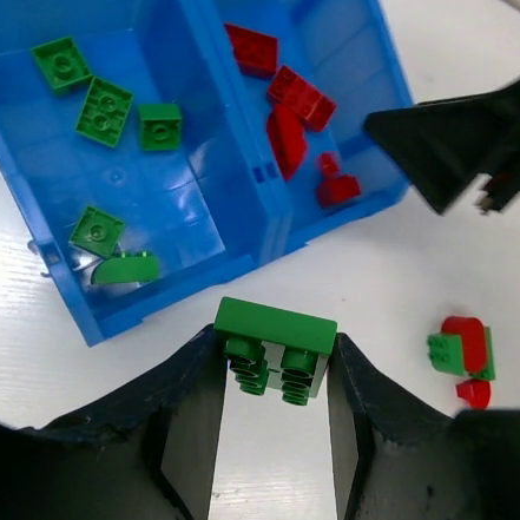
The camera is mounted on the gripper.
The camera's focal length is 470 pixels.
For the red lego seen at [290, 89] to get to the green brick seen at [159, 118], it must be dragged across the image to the left.
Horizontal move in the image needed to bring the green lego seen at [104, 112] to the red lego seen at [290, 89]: right.
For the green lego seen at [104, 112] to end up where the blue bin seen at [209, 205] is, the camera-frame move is 7.4 cm right, 6.5 cm down and 4.7 cm forward.
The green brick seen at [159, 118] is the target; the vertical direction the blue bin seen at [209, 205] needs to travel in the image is up.
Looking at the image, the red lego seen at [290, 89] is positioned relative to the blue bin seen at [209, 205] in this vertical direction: up.
